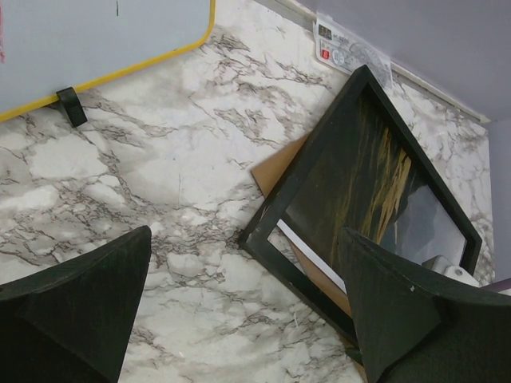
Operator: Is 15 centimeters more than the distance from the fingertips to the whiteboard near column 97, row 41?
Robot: No.
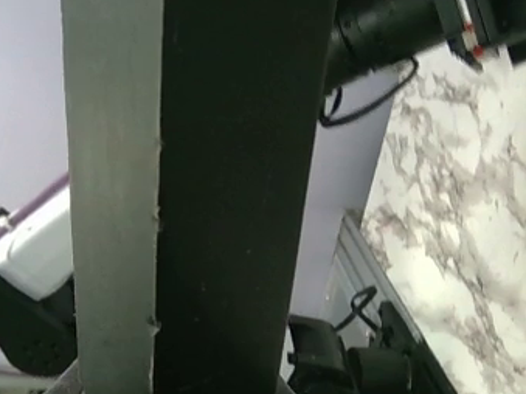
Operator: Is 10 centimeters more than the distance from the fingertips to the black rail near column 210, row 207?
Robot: Yes.
